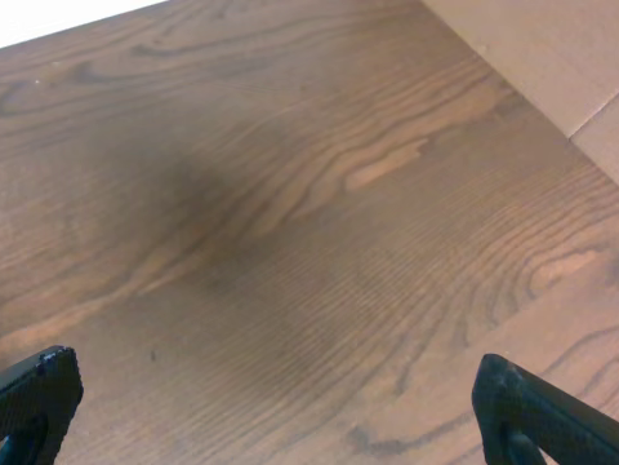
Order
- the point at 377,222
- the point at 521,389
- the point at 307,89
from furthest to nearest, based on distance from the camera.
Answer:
1. the point at 307,89
2. the point at 377,222
3. the point at 521,389

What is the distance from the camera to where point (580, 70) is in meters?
0.48

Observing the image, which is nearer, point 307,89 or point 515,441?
point 515,441

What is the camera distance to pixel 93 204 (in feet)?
1.24

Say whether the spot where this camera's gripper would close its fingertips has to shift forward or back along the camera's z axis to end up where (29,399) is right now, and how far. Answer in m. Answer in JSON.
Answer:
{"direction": "back", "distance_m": 0.020}

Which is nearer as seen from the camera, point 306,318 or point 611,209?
point 306,318

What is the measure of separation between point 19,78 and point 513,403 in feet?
1.76

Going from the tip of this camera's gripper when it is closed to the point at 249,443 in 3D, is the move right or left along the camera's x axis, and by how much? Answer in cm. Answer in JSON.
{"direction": "left", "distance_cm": 3.7}

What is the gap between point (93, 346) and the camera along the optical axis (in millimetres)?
324

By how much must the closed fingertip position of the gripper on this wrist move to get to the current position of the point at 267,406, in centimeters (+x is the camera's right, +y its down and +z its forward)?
(-2.4, 10.2, 23.3)

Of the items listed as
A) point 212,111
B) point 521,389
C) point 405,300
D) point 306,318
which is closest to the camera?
point 521,389

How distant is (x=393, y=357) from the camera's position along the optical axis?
363mm

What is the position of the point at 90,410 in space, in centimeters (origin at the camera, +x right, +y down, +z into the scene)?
(-16.7, 13.6, 30.4)

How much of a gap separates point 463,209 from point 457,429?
0.687 ft

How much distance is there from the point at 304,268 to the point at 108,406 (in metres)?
0.20

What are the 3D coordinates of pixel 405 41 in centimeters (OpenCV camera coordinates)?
(12.3, -24.7, 55.3)

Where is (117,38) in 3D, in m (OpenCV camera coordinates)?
(-0.230, -0.233, 0.479)

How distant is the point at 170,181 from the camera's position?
0.40m

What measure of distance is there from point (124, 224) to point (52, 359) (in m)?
0.32

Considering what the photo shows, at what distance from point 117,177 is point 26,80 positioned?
0.558 ft

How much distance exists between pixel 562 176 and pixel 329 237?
281 millimetres

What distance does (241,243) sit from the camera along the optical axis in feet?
1.27

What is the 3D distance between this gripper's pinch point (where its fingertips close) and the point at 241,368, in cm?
25.8

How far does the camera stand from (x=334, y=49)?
1.729 ft

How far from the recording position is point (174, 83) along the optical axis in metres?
0.46

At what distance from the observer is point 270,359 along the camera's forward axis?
344mm

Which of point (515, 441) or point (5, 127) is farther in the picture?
point (5, 127)
